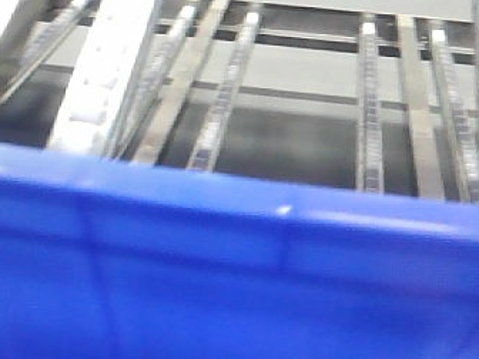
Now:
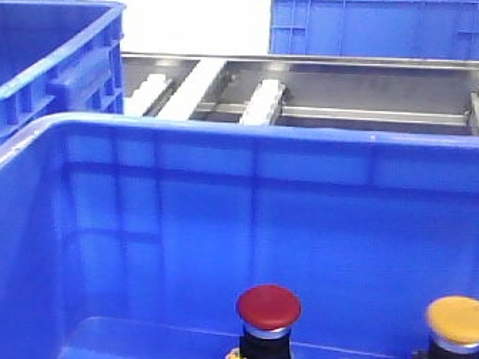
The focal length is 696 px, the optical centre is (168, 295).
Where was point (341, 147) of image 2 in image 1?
[232, 219]
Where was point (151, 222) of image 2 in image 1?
out of view
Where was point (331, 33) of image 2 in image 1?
out of view
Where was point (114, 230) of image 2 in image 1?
out of view
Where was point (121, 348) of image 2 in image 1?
out of view
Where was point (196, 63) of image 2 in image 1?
out of view
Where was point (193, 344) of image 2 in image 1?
out of view
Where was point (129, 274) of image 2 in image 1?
out of view
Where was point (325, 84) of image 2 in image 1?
out of view
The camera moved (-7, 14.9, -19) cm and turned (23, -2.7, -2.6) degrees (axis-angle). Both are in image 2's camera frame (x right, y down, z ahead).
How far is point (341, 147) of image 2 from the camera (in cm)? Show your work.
Same point in image 1: (232, 219)
Lens distortion: small
With the camera's turn undone = (232, 219) rotated by (-23, 2.7, 2.6) degrees = (266, 509)
Parallax in y = 509 - 147 = 362 px
Pixels from centre = 509 - 295 = 214 px
Depth = (focal length · move down - pixels from centre · move ahead) / parallax = (696 · 14.9 - 214 · (-19)) / 362 = (10370.4 - (-4066)) / 362 = 14436.4 / 362 = 39.9 cm
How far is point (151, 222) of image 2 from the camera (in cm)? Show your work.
Same point in image 1: out of view, so can't triangulate
Depth by eye ≈ 46.4 cm
